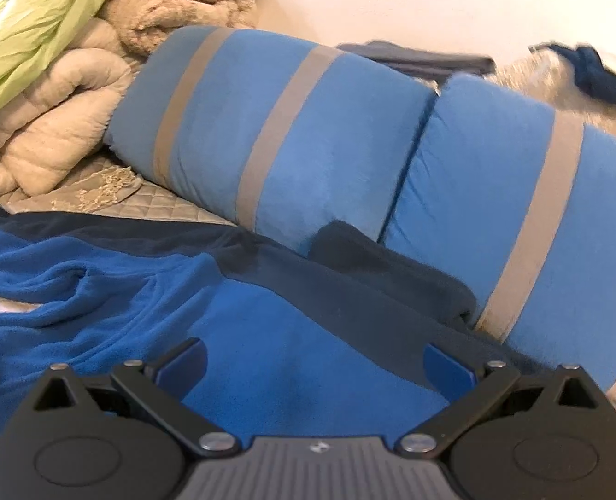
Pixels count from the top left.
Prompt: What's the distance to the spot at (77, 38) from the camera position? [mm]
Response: Depth: 468 mm.

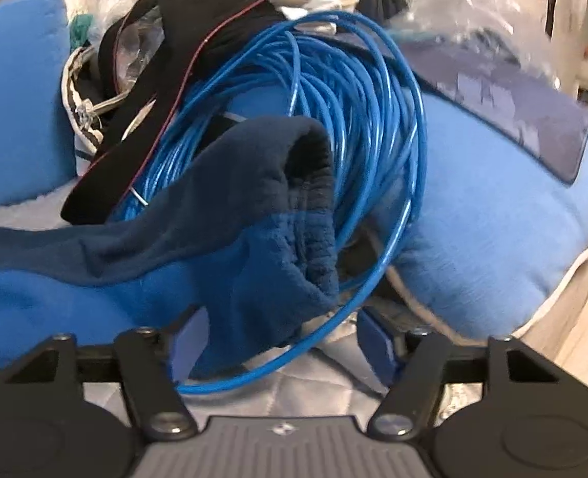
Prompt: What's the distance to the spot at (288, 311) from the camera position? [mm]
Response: Depth: 191 mm.

